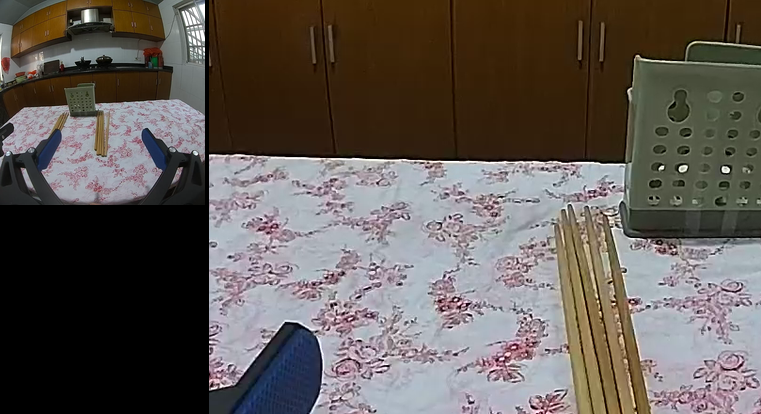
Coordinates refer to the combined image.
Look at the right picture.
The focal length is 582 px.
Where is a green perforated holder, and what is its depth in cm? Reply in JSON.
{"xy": [710, 139], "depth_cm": 42.6}
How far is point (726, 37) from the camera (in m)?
1.58
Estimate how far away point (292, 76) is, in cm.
158.8
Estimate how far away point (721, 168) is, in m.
0.44
